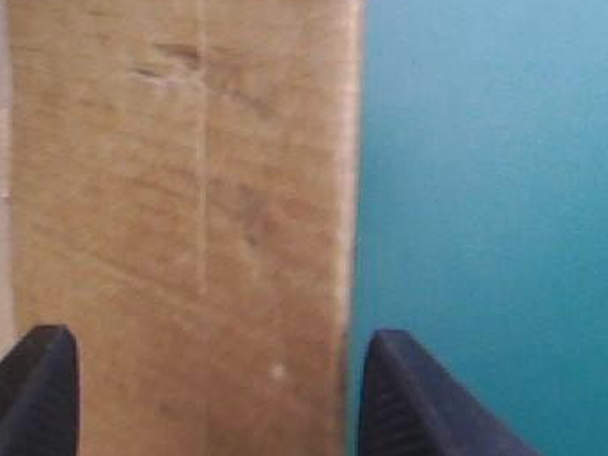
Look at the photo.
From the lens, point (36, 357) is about 10.4 cm away.
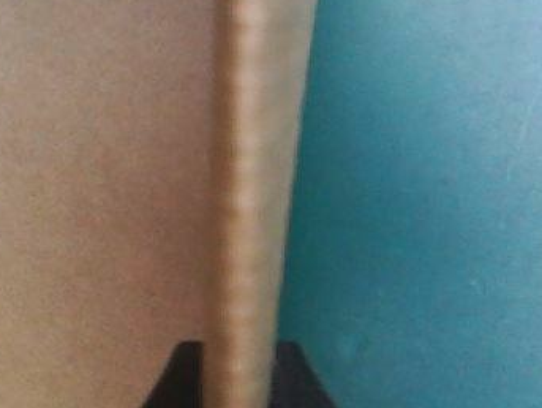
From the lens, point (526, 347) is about 20.1 cm away.
